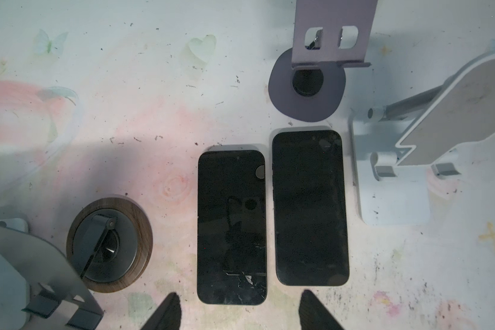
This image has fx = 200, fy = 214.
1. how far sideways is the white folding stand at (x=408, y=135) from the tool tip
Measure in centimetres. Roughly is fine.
right by 12 cm
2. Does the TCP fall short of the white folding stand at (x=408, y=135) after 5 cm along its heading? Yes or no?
yes
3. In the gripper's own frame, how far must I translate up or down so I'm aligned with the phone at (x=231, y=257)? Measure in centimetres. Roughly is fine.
down by 7 cm
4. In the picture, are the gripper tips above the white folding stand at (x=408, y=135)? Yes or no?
no
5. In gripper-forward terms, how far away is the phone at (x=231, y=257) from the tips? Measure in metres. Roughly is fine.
0.09 m
